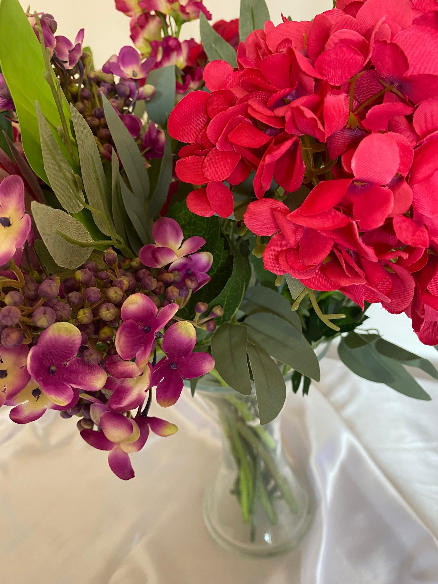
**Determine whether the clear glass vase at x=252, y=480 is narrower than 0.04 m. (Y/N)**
N

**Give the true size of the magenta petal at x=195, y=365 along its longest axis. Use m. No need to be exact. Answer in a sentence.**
I'd guess 0.02 m.

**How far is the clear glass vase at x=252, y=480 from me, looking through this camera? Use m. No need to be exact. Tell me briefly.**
Around 0.61 m.

